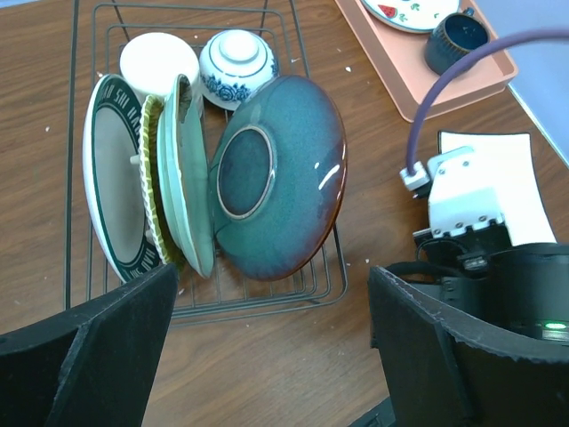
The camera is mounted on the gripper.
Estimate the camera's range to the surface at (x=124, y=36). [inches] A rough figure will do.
approximately 20 in
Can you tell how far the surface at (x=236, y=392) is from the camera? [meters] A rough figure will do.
approximately 0.39 m
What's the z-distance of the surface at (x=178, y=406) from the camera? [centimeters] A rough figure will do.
approximately 37 cm
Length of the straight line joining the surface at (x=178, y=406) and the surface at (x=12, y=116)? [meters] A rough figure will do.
approximately 0.41 m
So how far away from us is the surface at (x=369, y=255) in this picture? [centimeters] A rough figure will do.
approximately 47 cm
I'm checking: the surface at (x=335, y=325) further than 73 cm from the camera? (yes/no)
no
